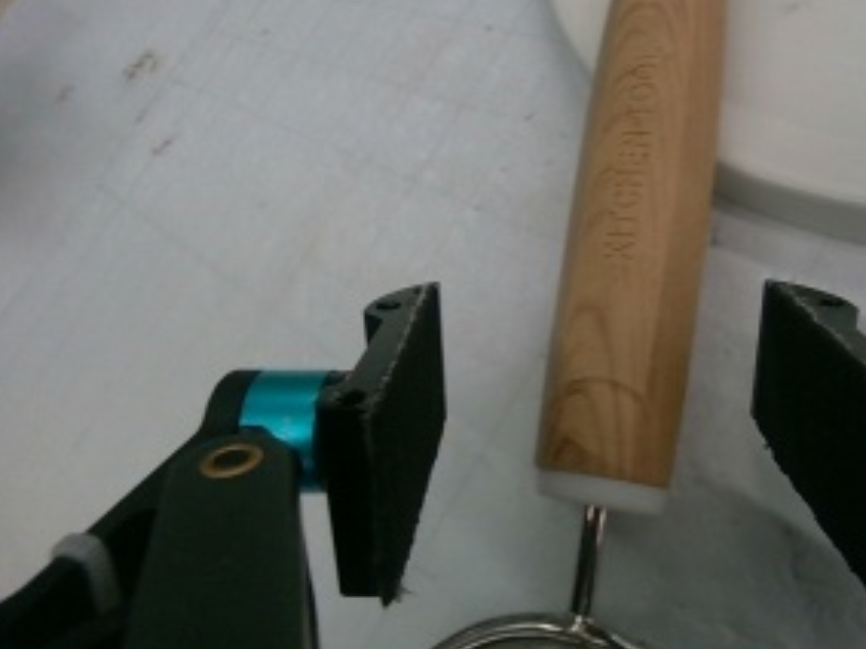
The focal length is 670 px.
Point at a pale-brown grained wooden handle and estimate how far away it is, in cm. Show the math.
Pixel: (638, 228)
Edge pixels: (577, 199), (708, 217)
Size in the image = √((708 − 577)² + (217 − 199)²) = 132 px
Physical size ≈ 2.1 cm
Distance from the camera = focal length × physical size ÷ size in the image = 670 × 2.1 ÷ 132 = 10.7 cm
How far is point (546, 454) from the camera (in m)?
0.099
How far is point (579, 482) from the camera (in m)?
0.097
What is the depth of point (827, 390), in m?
0.078
